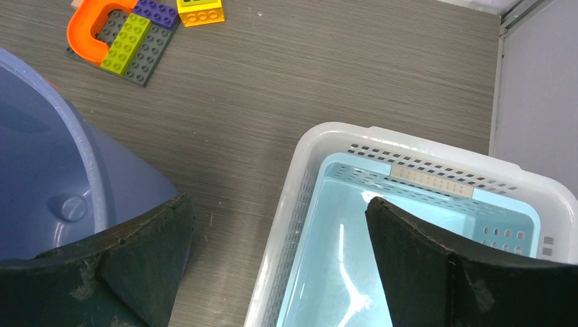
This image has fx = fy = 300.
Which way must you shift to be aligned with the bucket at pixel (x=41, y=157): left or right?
left
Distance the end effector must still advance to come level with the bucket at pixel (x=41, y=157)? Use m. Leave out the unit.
0.129
